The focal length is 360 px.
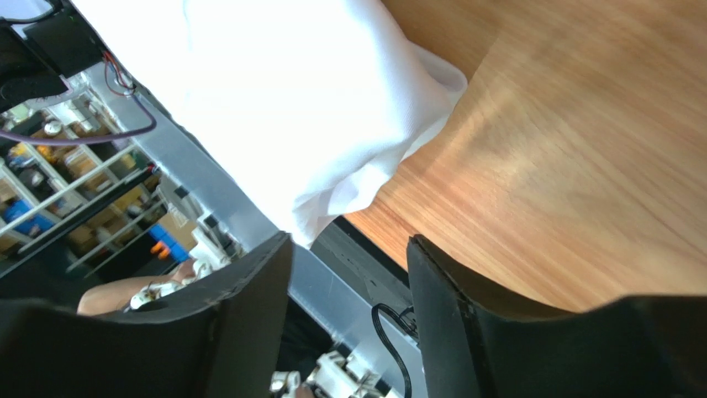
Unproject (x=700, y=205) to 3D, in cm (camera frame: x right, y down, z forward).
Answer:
(10.9, 0.3, 10.9)

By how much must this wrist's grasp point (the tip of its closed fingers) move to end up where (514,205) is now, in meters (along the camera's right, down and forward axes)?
(0.077, -0.014, 0.014)

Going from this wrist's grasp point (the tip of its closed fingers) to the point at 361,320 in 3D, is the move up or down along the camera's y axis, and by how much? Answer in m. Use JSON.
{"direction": "down", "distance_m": 0.160}

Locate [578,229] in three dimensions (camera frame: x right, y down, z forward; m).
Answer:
(0.095, 0.013, 0.147)

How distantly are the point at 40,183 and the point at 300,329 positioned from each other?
425.9 cm

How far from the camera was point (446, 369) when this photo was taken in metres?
0.088

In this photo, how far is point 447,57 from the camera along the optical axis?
0.445ft

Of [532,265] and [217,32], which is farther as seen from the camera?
[532,265]

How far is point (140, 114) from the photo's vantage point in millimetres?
637

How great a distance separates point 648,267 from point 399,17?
13.7 cm

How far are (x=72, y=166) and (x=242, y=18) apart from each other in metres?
4.898

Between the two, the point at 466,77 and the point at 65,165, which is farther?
the point at 65,165

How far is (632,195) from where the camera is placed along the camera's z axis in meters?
0.122

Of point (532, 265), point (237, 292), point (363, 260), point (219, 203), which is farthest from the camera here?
point (219, 203)

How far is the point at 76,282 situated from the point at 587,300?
5272 millimetres

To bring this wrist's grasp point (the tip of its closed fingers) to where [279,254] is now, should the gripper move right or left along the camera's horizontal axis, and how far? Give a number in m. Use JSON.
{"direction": "left", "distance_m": 0.024}

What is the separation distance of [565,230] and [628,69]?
0.075 m

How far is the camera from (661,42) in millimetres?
90

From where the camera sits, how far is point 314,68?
130 millimetres

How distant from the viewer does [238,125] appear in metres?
0.191

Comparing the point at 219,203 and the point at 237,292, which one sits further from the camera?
the point at 219,203

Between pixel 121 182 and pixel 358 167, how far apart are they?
4871 mm

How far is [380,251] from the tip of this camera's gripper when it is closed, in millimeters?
169

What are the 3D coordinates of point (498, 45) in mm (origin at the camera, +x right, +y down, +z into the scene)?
(50, -51, 119)

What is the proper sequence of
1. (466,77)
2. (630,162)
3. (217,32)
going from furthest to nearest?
1. (217,32)
2. (466,77)
3. (630,162)

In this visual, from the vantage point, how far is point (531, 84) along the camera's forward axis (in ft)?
0.394

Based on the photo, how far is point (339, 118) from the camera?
132mm
